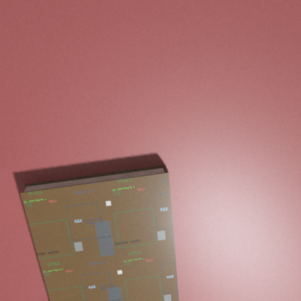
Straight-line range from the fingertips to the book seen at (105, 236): 19.1 centimetres.
